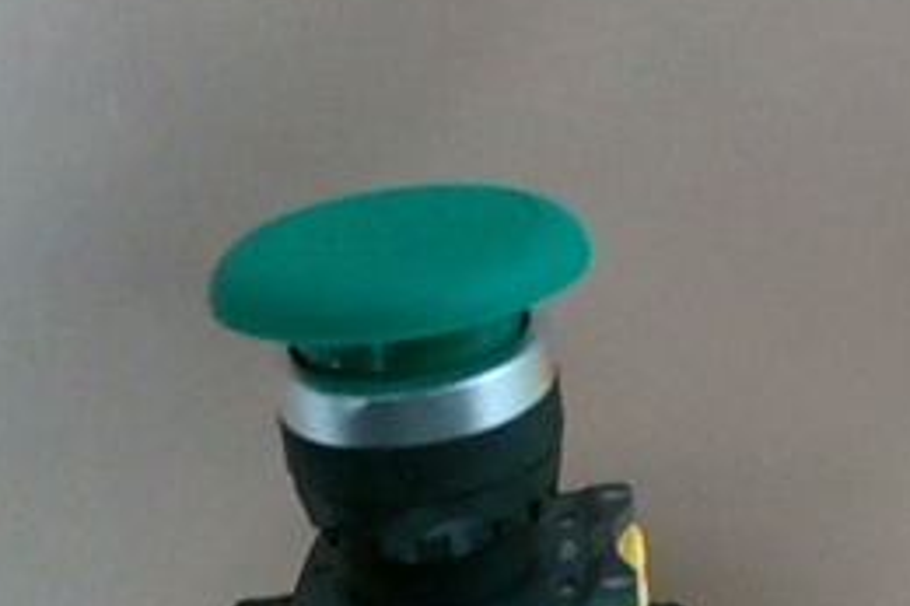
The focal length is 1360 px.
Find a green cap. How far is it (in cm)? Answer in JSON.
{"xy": [393, 285], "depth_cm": 12.8}
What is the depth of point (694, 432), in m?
0.345
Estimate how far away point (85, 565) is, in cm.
34.7
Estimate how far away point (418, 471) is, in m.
0.128
